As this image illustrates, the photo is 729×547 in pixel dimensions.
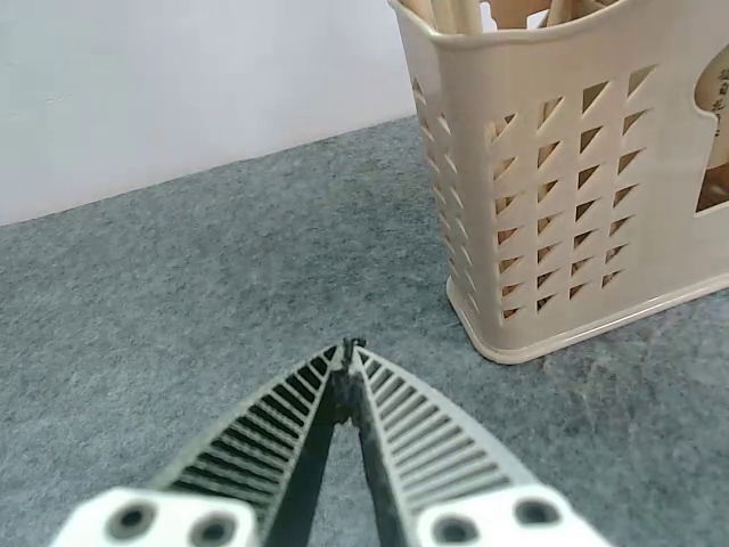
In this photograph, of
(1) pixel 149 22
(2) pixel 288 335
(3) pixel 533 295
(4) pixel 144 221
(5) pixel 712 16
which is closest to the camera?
(5) pixel 712 16

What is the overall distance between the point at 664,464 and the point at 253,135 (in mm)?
392

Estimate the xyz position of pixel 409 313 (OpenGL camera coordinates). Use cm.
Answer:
(2.6, -2.3, -28.9)

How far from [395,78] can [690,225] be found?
28.6 cm

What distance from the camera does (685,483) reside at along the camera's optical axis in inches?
7.63

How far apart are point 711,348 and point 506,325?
0.298 ft

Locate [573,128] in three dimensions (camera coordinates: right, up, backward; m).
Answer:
(0.069, 0.047, -0.170)

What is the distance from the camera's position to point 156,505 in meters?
0.073

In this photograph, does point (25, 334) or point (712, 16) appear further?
point (25, 334)

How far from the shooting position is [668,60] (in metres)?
0.162

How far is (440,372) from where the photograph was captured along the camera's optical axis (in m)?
0.256

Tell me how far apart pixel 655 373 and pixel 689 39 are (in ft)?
0.456

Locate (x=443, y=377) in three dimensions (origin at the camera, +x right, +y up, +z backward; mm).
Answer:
(39, -52, -253)

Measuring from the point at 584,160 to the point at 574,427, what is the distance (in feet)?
0.371

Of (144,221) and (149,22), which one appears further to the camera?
(144,221)

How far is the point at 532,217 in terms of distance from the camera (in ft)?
0.628

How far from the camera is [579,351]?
246 millimetres

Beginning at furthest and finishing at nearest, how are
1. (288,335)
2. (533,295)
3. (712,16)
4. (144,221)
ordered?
(144,221)
(288,335)
(533,295)
(712,16)

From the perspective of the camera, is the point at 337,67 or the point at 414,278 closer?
the point at 414,278

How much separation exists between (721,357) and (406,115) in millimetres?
314

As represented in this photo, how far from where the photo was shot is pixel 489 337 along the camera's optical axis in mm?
248

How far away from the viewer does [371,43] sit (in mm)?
418

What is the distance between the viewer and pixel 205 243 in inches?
15.31
